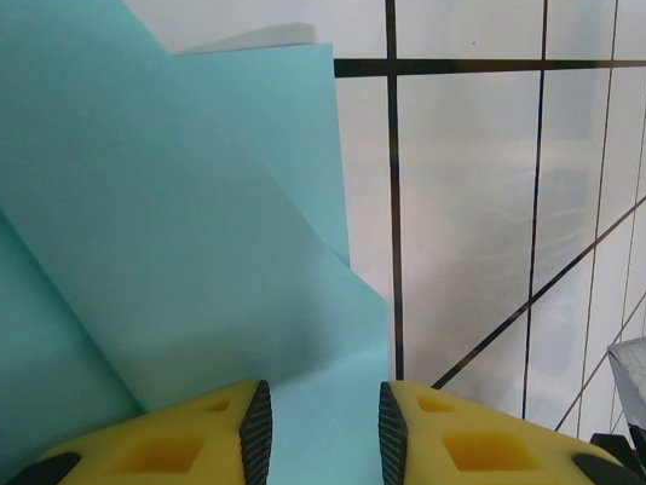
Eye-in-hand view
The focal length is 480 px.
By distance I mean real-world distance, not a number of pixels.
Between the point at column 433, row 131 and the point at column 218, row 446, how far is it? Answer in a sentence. The direct distance between the point at column 218, row 446 and the point at column 433, row 131 works out to 3.9 inches.
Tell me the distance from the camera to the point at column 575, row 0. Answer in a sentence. The point at column 575, row 0 appears at a camera distance of 7.8 inches.
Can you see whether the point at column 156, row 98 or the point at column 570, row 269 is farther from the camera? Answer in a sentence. Out of the point at column 156, row 98 and the point at column 570, row 269, the one further from the camera is the point at column 570, row 269.
